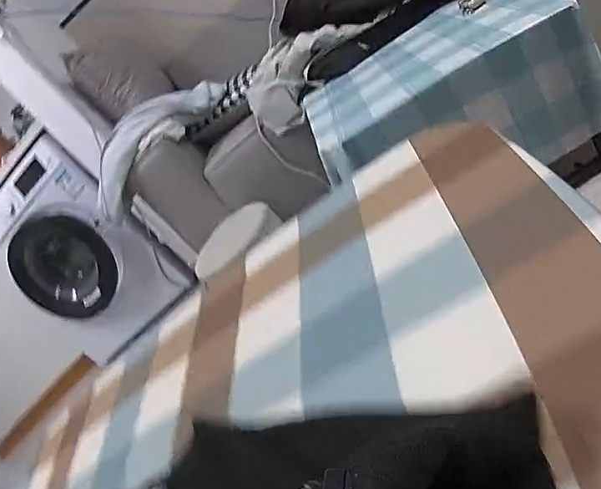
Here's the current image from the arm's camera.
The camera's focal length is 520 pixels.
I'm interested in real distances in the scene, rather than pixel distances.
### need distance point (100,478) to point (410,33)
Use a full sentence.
Going straight from point (100,478) to point (410,33) covers 1254 mm.

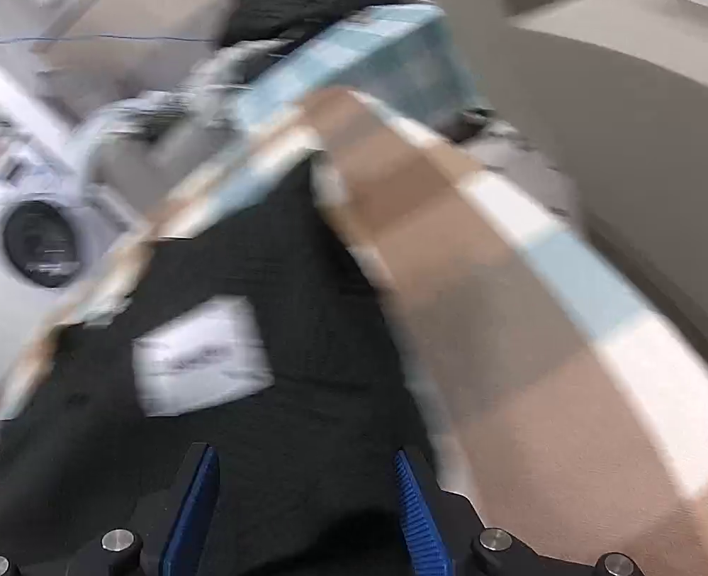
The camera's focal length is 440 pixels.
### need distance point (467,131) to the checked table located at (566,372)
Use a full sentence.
Going straight from point (467,131) to the checked table located at (566,372) covers 1132 mm.

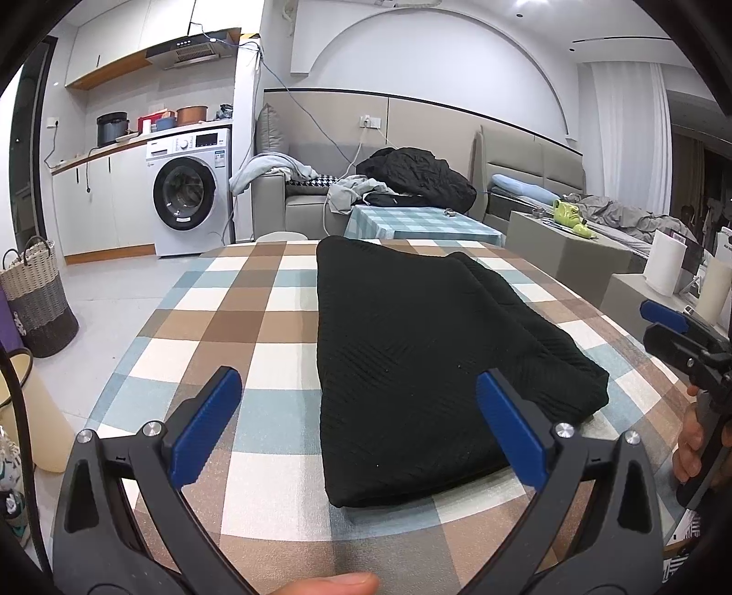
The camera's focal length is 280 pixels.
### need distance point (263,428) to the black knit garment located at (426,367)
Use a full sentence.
Going straight from point (263,428) to the black knit garment located at (426,367) covers 151 mm.

